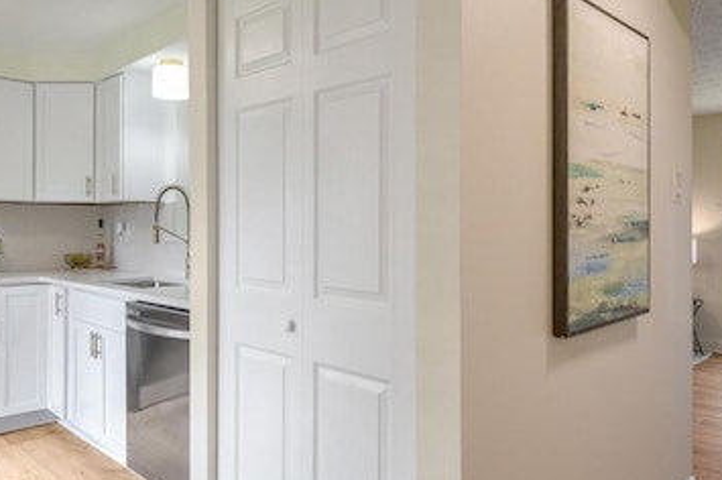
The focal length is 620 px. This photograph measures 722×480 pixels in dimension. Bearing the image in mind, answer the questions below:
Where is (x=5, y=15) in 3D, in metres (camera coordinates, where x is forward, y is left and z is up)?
(3.18, 1.90, 1.19)

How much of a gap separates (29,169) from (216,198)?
227 centimetres

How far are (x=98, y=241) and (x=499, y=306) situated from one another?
371 centimetres

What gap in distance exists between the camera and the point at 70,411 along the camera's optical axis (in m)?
3.43

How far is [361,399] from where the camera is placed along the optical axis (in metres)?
1.71

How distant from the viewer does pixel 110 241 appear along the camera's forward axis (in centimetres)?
448

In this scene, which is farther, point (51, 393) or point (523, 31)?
point (51, 393)

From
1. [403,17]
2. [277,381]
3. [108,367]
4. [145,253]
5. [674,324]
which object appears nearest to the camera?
[403,17]

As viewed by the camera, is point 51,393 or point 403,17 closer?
point 403,17

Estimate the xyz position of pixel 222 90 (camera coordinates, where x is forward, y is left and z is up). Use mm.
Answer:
(2186, 497, 532)

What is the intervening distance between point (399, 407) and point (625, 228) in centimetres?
100

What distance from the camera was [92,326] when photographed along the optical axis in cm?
318

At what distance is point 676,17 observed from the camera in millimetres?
2575

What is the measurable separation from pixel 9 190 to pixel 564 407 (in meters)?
3.47

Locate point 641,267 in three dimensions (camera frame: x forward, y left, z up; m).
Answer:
(2.19, -0.95, -0.10)

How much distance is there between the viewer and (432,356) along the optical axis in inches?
58.9

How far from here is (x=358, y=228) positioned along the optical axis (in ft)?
5.61

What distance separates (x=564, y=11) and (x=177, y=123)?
8.99 ft

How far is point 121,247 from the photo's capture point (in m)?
4.37

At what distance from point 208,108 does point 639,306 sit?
164 cm

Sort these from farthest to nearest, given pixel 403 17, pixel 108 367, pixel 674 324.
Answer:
pixel 108 367, pixel 674 324, pixel 403 17

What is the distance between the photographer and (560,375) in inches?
71.4

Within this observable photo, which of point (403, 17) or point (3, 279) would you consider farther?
point (3, 279)
